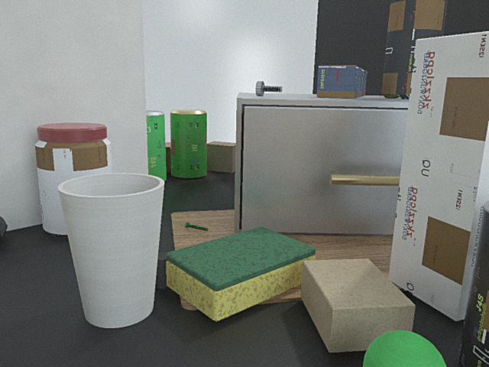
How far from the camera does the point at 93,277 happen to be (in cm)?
27.7

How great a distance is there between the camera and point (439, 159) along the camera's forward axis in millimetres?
305

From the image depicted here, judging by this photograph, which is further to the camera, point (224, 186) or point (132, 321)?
point (224, 186)

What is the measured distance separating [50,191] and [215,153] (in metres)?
0.40

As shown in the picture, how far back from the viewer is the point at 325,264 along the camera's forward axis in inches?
12.51

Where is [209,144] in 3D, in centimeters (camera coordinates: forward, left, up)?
(80.4, 6.8, 7.7)

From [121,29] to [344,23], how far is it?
17.099 feet

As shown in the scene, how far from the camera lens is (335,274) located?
0.989ft

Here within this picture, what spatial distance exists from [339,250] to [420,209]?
12.2 cm

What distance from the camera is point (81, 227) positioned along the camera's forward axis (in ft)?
0.87

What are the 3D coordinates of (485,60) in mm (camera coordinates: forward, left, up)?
(266, -157, 80)

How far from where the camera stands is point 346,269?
31.1 centimetres

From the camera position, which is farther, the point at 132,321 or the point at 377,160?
the point at 377,160

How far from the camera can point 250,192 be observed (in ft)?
1.46

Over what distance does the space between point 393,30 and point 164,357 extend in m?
0.49

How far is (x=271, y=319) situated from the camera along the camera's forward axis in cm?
30.6

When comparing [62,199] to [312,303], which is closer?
[62,199]
